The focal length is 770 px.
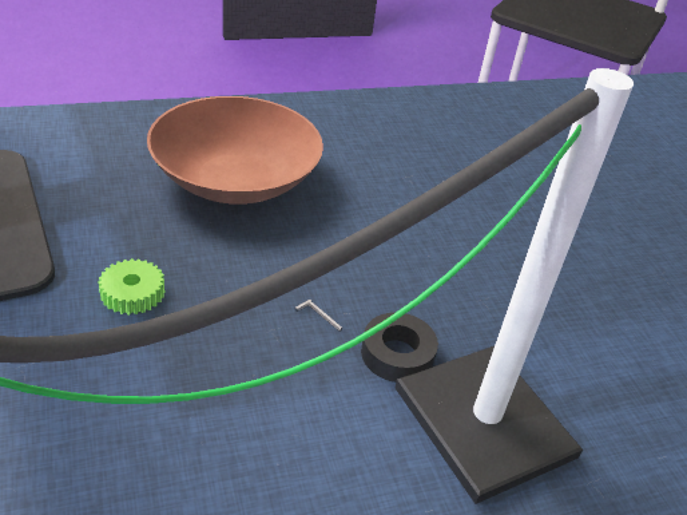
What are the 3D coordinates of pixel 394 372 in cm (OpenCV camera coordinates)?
(4.2, 9.3, 62.4)

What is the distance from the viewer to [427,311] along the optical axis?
69.9 centimetres

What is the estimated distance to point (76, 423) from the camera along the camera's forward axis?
568mm

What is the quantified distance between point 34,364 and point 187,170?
0.928ft

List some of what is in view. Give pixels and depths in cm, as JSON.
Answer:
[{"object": "bowl", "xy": [234, 147], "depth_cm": 85.5}, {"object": "gear", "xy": [131, 286], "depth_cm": 66.0}]

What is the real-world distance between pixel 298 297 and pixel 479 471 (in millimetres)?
229

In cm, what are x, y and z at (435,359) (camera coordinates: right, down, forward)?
(7.8, 8.7, 65.5)

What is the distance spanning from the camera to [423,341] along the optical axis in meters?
0.643

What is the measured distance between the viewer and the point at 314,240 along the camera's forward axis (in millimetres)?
758

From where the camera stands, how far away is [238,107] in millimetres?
858

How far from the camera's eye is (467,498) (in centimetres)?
55.5

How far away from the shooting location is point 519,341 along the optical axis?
20.86 inches

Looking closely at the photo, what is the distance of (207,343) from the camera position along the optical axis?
0.641 m
